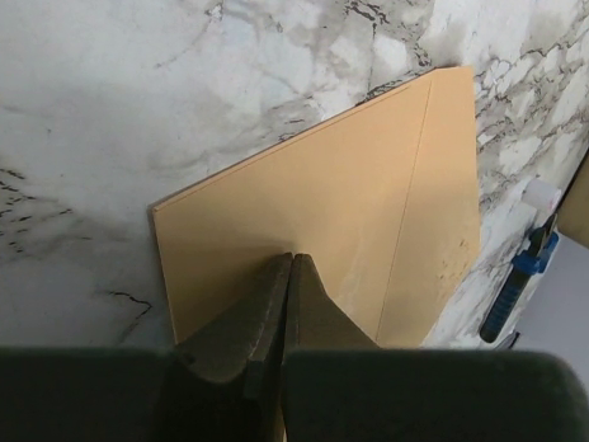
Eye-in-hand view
Prompt: Length of the straight line joining the surface at 396,76 and the surface at 582,353? Use cm.
Response: 74.3 cm

Prompt: Length of the straight line joining the surface at 503,428 and the surface at 496,170? Use cm.
Response: 27.3 cm

Prompt: Length of the straight line joining the surface at 136,220 and the surface at 123,338? Use cm.
Response: 3.2 cm

Prompt: does the surface at 503,428 sit closer to the lens than the surface at 136,220 does
Response: yes

Prompt: I wonder if the surface at 123,338 is further away from the camera than the surface at 396,76.
Response: no

